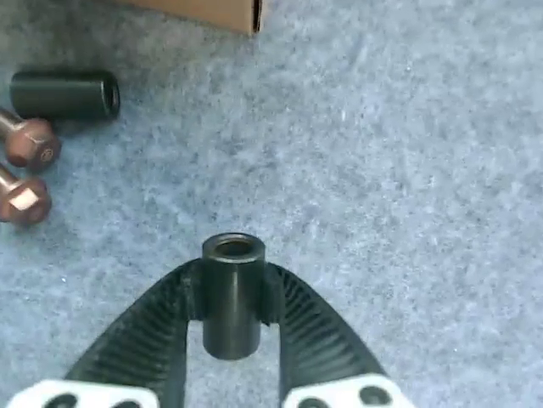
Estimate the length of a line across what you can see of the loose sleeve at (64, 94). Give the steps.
True span ≈ 2.0 cm
Opposite edges: (64, 120), (65, 68)
Span in the image = √((65 - 64)² + (120 - 68)²) = 52 px
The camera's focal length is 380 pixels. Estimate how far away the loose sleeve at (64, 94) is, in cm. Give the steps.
Distance = focal length × true span / span in the image = 380 × 2.0 / 52 = 14.6 cm
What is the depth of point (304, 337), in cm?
9.3
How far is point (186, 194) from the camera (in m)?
0.156
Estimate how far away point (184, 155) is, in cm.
15.7
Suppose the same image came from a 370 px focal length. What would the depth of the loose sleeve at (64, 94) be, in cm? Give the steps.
Distance = focal length × true span / span in the image = 370 × 2.0 / 52 = 14.2 cm
